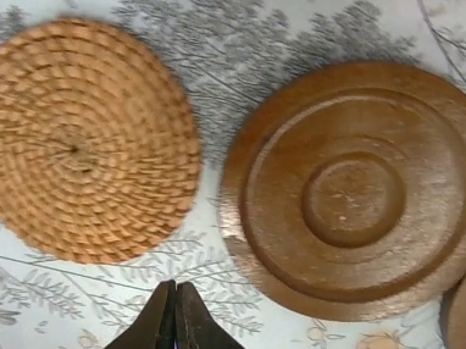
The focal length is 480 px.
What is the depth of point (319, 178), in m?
0.190
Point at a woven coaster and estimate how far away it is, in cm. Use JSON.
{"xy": [83, 138], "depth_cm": 20.2}
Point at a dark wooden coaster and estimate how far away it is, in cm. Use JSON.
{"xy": [362, 184], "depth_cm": 18.8}
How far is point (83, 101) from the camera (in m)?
0.197
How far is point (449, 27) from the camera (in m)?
0.170
